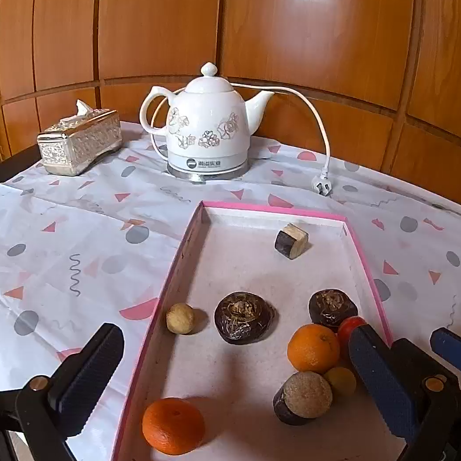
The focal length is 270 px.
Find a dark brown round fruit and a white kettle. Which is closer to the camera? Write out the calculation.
Dark brown round fruit: at (241, 316), depth ≈ 20.1 cm
White kettle: at (210, 128), depth ≈ 38.5 cm
Depths: 20.1 < 38.5
Answer: dark brown round fruit
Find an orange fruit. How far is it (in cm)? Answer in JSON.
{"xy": [172, 426], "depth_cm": 12.2}
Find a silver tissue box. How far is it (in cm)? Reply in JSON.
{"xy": [75, 141], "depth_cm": 42.5}
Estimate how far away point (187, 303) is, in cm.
23.7
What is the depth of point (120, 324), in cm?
21.4
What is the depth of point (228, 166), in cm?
44.0
